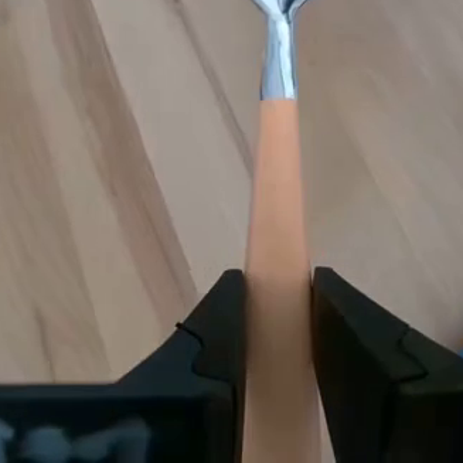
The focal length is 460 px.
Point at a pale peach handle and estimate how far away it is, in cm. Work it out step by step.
Pixel: (282, 401)
Edge pixels: (247, 281), (309, 281)
Size in the image = 309 - 247 = 62 px
Real size ≈ 1.3 cm
Depth = focal length * real size / size in the image = 460 * 1.3 / 62 = 9.6 cm
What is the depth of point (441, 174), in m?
0.21
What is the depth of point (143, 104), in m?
0.23
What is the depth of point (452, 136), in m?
0.21
